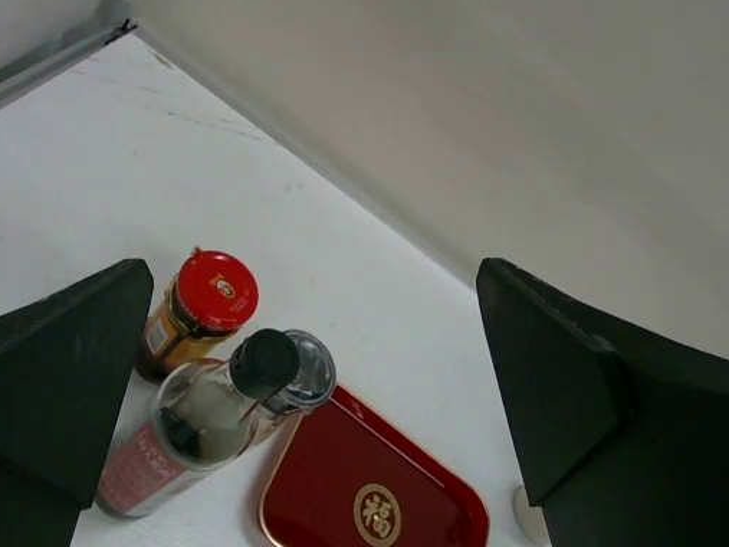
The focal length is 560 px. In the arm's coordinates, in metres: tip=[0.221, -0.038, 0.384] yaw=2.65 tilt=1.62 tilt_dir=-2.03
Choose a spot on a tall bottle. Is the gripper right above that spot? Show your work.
Tall bottle: pixel (202, 425)
Spot straight below the gripper: (20, 545)
Gap right in the picture ≈ 0.051 m
Gap up in the picture ≈ 0.036 m
Picture right, in the arm's axes = (cos(yaw), sin(yaw)) = (cos(2.65), sin(2.65)) = (-0.882, 0.472)
Picture up, in the arm's axes = (-sin(yaw), cos(yaw)) = (-0.472, -0.882)
Move = gap right * picture right + gap up * picture up = 0.051 * (-0.882, 0.472) + 0.036 * (-0.472, -0.882) = (-0.062, -0.008) m
Target = tip + move = (0.221, -0.038) + (-0.062, -0.008) = (0.159, -0.046) m
Distance to move = sqrt((-0.062)^2 + (-0.008)^2) = 0.063 m
Lined up (within 0.02 m)? 0.063 >= 0.02, so no
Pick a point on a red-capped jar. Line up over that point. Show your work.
Red-capped jar: pixel (212, 298)
Spot straight below the gripper: (20, 545)
Gap right in the picture ≈ 0.058 m
Gap up in the picture ≈ 0.146 m
Picture right, in the arm's axes = (cos(yaw), sin(yaw)) = (cos(2.65), sin(2.65)) = (-0.882, 0.472)
Picture up, in the arm's axes = (-sin(yaw), cos(yaw)) = (-0.472, -0.882)
Move = gap right * picture right + gap up * picture up = 0.058 * (-0.882, 0.472) + 0.146 * (-0.472, -0.882) = (-0.120, -0.101) m
Target = tip + move = (0.221, -0.038) + (-0.120, -0.101) = (0.101, -0.139) m
Distance to move = sqrt((-0.120)^2 + (-0.101)^2) = 0.157 m
Lined up already (within 0.02 m)? 0.157 >= 0.02, so no
